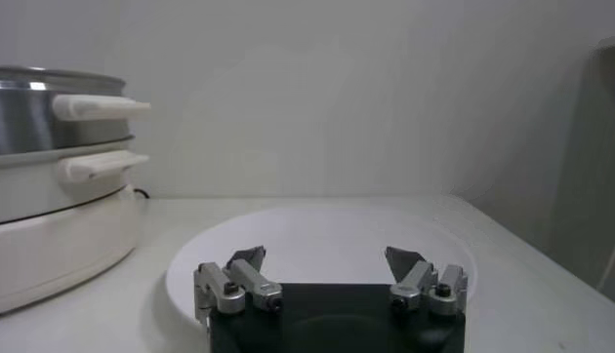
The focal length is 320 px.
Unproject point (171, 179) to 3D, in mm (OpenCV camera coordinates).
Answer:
(-283, 7, 667)

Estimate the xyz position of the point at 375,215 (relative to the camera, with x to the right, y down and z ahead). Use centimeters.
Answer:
(10.0, 5.7, 46.8)

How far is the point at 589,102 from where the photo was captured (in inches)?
23.07

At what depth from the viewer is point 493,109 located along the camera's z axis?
1.962ft

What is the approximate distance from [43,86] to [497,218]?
2.435 feet

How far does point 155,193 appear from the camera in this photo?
675 mm

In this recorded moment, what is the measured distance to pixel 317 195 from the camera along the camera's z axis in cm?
65.5

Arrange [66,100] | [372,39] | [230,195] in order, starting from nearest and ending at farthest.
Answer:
[66,100], [372,39], [230,195]

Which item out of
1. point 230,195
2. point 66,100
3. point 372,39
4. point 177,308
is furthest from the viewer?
point 230,195

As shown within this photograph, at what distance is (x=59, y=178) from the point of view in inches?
11.75

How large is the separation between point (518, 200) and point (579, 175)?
12.1 centimetres

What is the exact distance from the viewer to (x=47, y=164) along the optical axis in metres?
0.291

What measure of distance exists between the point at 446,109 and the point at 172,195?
57.7cm

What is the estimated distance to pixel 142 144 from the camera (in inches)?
25.83

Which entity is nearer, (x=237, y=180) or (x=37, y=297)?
(x=37, y=297)

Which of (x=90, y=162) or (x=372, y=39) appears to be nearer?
(x=90, y=162)

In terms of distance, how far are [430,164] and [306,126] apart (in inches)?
10.08

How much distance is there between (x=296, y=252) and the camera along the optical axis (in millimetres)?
396

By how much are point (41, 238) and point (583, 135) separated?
0.841 meters

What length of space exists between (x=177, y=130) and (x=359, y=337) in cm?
61.5

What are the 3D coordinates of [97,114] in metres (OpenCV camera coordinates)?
(-0.199, -0.059, 0.303)

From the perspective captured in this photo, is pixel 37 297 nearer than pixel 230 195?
Yes

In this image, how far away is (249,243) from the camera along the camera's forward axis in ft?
1.338
